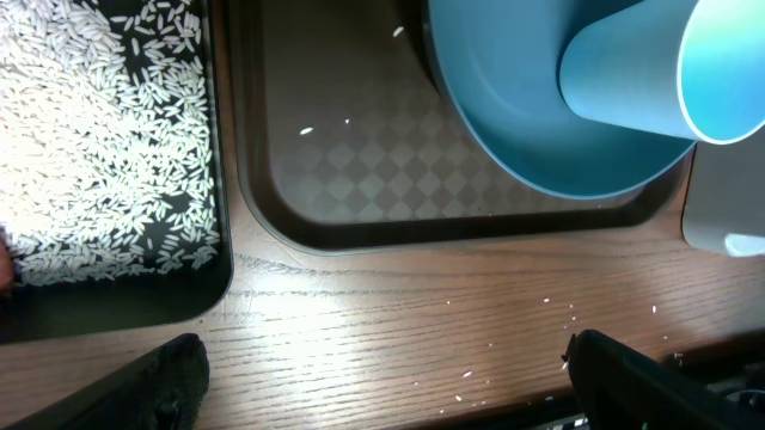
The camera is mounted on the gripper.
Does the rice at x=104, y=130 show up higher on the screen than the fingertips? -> yes
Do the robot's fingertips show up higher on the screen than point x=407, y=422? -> yes
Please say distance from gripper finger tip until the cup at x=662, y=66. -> 17 cm
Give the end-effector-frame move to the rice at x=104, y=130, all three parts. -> 13 cm to the left / 3 cm up / 10 cm forward
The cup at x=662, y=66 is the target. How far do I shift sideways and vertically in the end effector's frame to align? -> 12 cm to the right / 6 cm up
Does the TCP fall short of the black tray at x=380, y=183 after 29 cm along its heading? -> no
